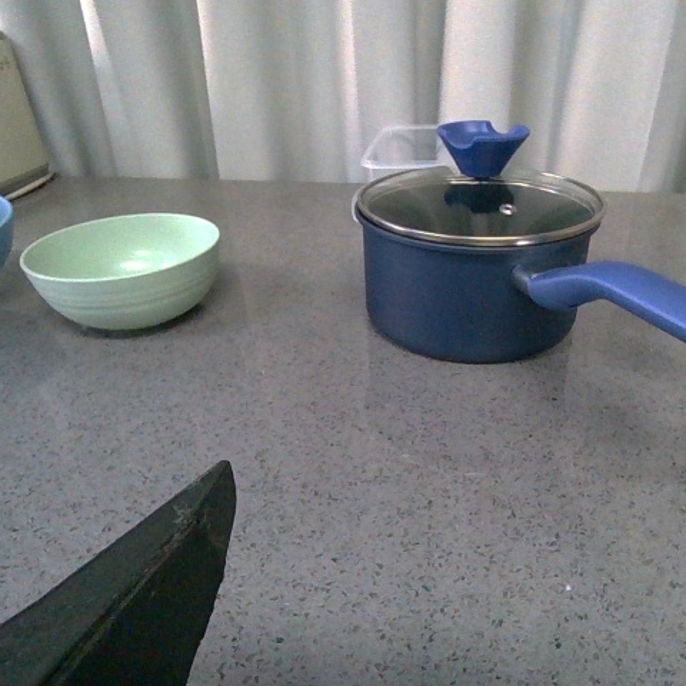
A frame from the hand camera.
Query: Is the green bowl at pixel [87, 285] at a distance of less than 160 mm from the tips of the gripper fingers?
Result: Nope
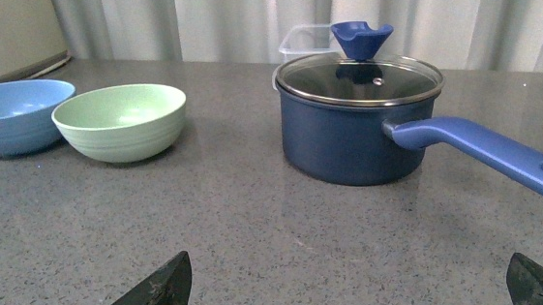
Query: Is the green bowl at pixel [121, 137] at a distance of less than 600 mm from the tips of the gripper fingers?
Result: Yep
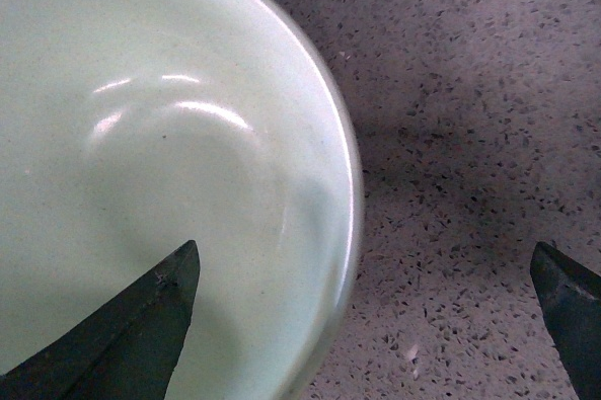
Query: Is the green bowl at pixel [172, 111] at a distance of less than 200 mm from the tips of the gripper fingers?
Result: Yep
